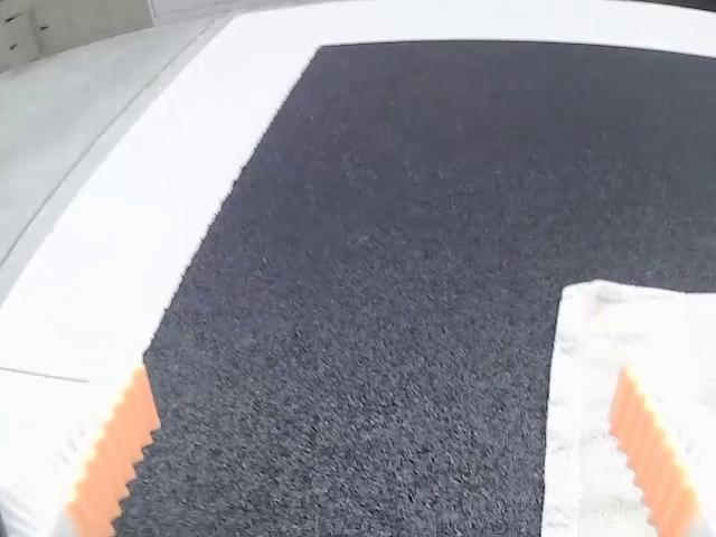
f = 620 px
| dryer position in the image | not in view |
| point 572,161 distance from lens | 50 centimetres |
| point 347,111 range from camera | 60 centimetres |
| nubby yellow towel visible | no |
